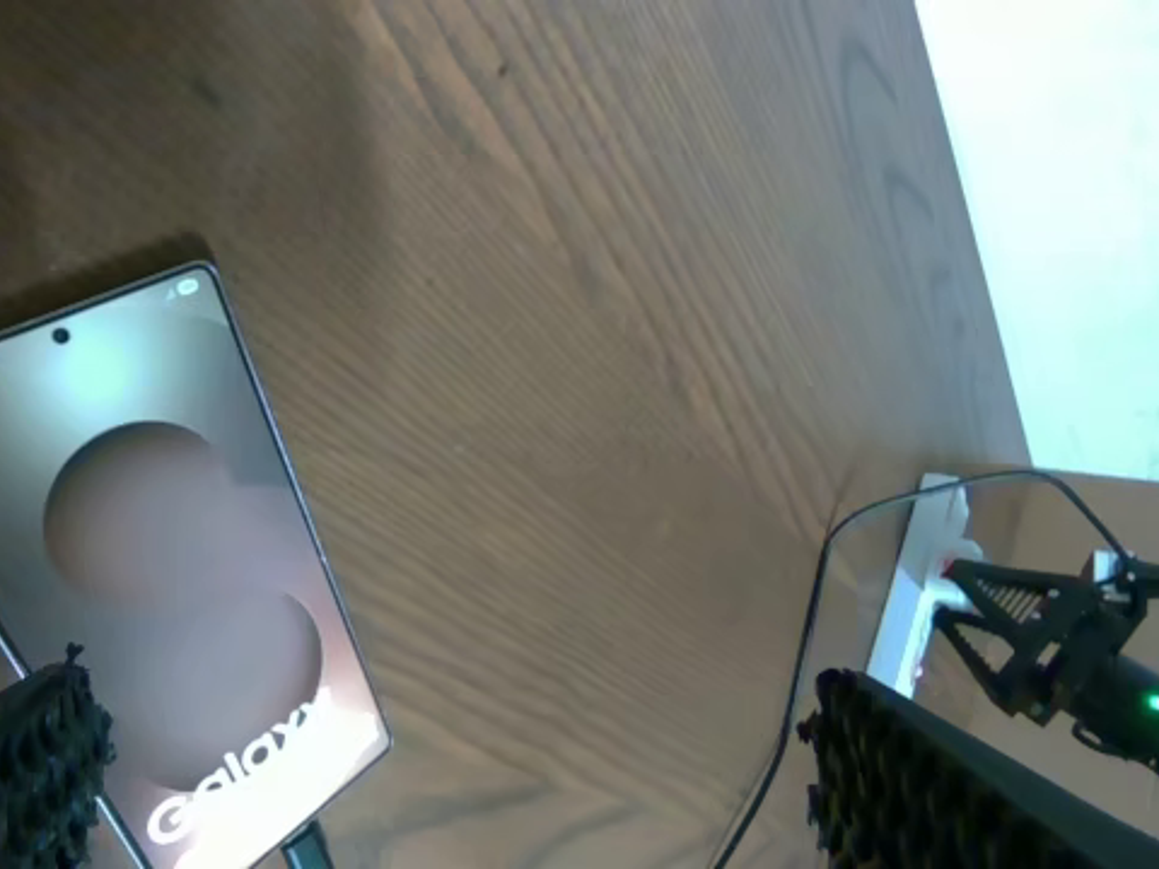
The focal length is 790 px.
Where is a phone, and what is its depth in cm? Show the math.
Pixel: (76, 435)
Endpoints: (1, 644), (312, 525)
Apparent size = √((312 − 1)² + (644 − 525)²) = 333 px
Physical size ≈ 7.8 cm
Depth = focal length × physical size / apparent size = 790 × 7.8 / 333 = 18.5 cm
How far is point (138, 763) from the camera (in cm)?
19.2
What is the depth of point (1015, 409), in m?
0.894
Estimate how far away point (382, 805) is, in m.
0.265
